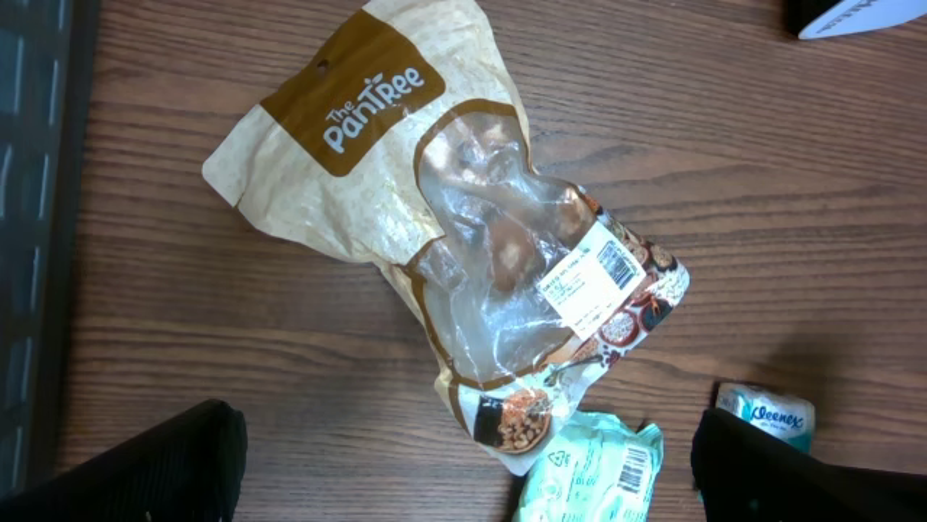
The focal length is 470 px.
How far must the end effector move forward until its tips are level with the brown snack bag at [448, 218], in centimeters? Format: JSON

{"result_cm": 14.0}

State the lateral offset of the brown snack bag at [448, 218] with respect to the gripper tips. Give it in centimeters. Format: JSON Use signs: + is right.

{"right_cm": -0.7}

